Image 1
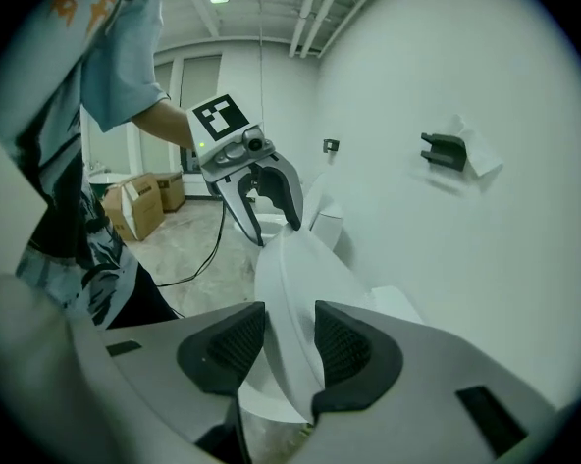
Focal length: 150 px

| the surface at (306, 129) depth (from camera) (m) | 2.066 |
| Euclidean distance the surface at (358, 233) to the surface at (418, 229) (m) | 0.447 |
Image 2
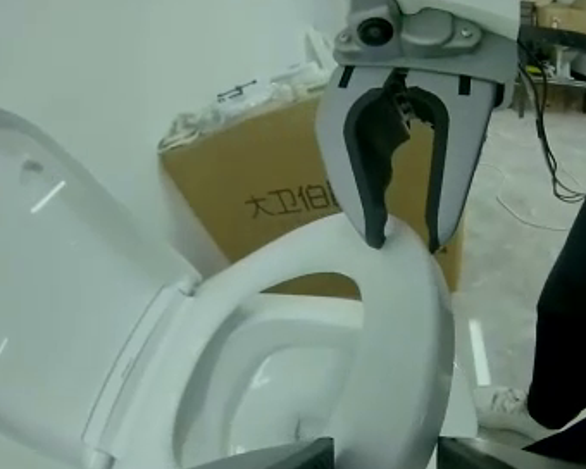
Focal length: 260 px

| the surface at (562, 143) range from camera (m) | 1.294 |
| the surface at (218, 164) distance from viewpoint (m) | 0.756 |
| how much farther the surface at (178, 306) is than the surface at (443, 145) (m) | 0.352 |
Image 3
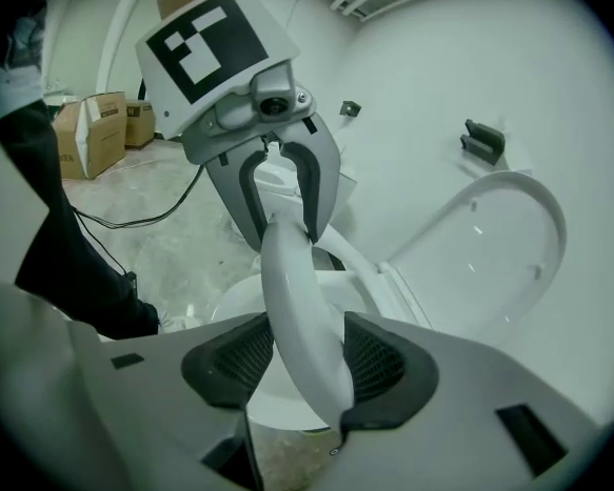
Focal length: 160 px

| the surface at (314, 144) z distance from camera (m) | 0.114 |
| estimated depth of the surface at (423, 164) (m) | 0.612 |
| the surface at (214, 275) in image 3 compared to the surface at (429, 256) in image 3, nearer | surface at (429, 256) in image 3 |
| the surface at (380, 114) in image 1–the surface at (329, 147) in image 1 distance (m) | 0.657 |
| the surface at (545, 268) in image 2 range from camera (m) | 0.650 |
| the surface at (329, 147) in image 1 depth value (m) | 1.318 |
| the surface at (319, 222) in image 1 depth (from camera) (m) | 0.862 |
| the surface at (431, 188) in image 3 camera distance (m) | 0.583 |
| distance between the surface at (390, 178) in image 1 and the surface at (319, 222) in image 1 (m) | 0.469 |
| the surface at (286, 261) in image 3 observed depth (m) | 0.126 |
